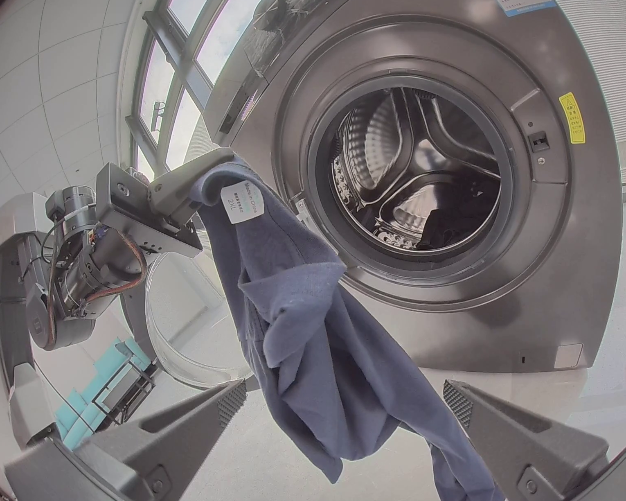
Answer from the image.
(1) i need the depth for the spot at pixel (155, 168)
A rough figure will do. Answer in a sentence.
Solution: That's 2444 millimetres.
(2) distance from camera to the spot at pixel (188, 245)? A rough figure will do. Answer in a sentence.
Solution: That's 171 millimetres.
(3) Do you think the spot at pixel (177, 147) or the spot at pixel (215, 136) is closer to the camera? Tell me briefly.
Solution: Looks like the spot at pixel (215, 136).
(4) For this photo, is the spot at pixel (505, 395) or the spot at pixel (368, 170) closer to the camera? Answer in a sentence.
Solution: The spot at pixel (505, 395) is in front.
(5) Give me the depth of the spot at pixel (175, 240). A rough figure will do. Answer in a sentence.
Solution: It's about 159 millimetres away.
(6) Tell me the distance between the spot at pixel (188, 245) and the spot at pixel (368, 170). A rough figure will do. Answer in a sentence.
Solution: I get 556 millimetres.
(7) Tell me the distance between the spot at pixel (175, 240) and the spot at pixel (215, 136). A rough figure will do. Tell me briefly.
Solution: Straight line: 365 millimetres.
